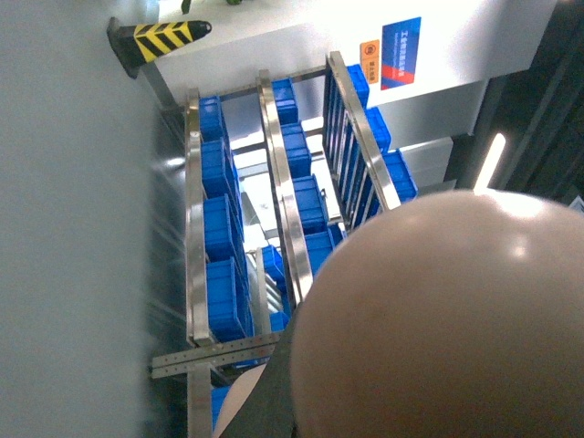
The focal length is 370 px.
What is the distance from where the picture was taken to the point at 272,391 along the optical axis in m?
0.08

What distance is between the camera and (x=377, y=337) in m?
0.06

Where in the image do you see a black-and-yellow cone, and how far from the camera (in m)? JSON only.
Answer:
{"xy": [156, 41], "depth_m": 2.484}

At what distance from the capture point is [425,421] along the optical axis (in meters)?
0.06

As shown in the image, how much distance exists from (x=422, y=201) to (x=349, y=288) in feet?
0.11

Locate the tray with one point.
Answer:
(318, 248)

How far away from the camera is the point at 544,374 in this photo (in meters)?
0.06

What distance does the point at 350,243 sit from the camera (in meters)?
0.08

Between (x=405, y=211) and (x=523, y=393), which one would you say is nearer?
(x=523, y=393)

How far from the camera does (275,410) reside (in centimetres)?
7.7

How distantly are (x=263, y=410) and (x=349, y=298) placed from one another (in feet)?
0.11

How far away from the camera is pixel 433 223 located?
0.07 m

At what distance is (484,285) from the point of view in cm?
6.1

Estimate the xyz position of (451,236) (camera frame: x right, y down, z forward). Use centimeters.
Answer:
(2.7, 0.2, 6.7)

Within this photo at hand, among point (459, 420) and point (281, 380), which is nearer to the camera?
point (459, 420)

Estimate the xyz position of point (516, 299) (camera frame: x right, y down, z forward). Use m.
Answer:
(0.035, 0.012, 0.059)

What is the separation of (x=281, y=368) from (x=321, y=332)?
0.02 meters

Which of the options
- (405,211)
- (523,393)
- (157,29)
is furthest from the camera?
(157,29)

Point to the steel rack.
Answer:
(286, 203)
